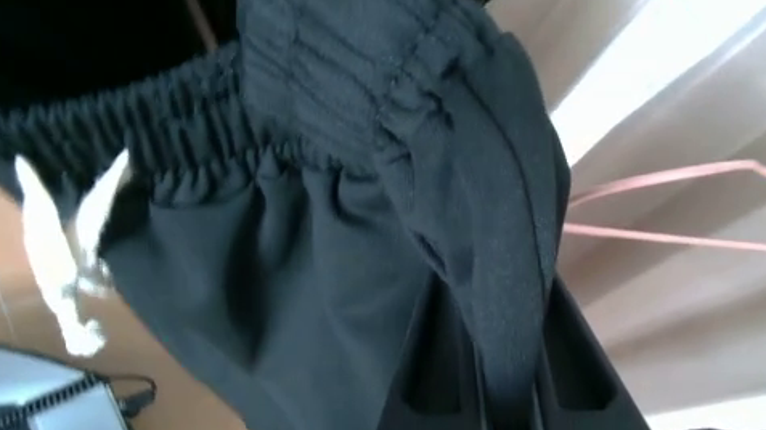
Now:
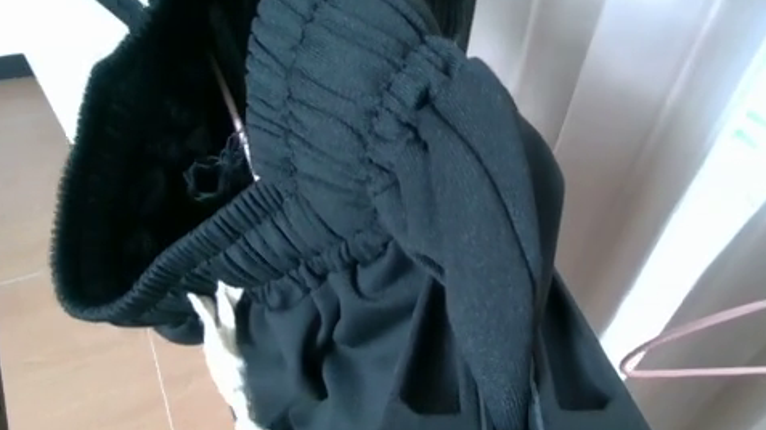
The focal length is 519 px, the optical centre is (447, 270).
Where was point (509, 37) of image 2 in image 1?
out of view
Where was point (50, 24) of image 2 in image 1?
out of view
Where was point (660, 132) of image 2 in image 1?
out of view
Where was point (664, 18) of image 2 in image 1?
out of view
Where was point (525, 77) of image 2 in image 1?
out of view
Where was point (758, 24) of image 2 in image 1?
out of view
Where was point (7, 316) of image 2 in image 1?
out of view
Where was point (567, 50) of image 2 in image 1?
out of view
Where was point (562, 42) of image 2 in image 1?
out of view
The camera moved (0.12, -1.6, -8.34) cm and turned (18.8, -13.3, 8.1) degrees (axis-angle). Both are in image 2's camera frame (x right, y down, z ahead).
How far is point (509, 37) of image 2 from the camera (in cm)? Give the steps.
Match in image 1: out of view, so can't triangulate
Estimated depth ≈ 98.4 cm
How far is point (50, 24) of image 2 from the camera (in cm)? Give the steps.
Match in image 1: out of view, so can't triangulate
Estimated depth ≈ 121.5 cm
